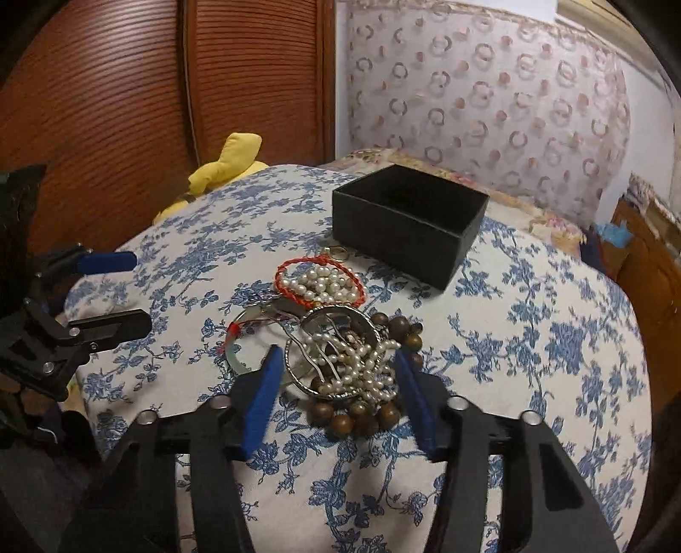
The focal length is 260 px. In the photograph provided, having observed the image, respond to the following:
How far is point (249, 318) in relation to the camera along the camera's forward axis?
0.649ft

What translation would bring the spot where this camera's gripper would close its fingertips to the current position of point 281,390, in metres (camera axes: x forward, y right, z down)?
(0.028, -0.038, 0.030)

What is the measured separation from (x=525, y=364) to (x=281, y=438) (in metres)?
0.184

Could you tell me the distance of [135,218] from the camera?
2.122 feet

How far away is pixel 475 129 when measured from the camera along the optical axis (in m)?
1.501

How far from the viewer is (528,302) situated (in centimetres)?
20.9

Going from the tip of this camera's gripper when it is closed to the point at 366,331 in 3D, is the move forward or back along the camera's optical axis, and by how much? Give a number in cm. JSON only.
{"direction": "forward", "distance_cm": 3.4}

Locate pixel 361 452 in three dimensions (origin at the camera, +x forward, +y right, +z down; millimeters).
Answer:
(128, 13, 94)

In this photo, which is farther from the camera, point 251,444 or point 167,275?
point 167,275

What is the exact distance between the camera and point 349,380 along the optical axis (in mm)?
135

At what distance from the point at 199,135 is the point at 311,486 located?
38.20 inches

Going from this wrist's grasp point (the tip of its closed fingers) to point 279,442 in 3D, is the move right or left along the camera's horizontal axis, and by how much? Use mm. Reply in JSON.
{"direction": "left", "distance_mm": 36}

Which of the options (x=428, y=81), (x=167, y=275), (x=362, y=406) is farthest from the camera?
(x=428, y=81)

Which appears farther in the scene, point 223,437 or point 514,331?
point 514,331

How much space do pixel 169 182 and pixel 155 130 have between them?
0.199 metres

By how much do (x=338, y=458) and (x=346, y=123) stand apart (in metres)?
2.455

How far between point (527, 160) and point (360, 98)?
1445 mm

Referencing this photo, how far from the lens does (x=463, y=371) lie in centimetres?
16.3

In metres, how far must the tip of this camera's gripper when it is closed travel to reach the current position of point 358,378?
0.021

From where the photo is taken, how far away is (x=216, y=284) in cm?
22.9

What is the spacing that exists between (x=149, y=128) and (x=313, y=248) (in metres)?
0.786

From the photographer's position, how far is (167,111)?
1.864ft

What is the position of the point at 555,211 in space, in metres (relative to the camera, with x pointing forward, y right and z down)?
(1.447, 1.674, -0.583)

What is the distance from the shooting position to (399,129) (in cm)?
183.1

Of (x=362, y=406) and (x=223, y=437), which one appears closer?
(x=223, y=437)

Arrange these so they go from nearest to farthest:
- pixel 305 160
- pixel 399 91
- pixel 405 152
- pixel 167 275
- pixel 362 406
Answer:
pixel 362 406
pixel 167 275
pixel 305 160
pixel 399 91
pixel 405 152

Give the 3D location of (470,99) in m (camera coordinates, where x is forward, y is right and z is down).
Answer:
(1.368, 0.964, -1.373)
